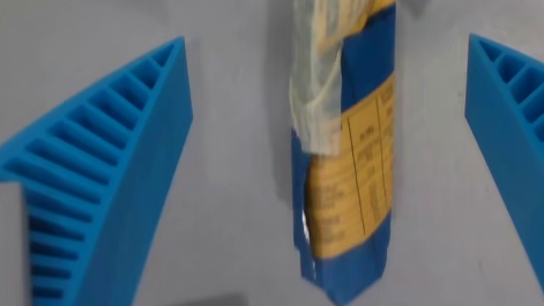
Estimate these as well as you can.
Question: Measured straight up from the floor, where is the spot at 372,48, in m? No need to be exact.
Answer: Its height is 0.02m.

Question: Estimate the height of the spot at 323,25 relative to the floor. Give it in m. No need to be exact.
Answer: Its height is 0.04m.

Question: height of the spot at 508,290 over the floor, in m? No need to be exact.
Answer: It's 0.00m up.

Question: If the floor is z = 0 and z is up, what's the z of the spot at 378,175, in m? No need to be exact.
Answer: It's 0.02m up.

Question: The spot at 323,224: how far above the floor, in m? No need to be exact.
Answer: It's 0.04m up.

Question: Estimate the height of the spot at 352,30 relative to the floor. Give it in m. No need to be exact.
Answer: It's 0.03m up.

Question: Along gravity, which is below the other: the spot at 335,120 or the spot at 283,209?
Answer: It's the spot at 283,209.

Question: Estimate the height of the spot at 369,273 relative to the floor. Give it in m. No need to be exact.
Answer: It's 0.03m up.

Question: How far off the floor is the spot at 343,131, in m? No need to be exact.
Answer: It's 0.03m up.

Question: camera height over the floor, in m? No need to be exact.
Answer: It's 0.21m up.

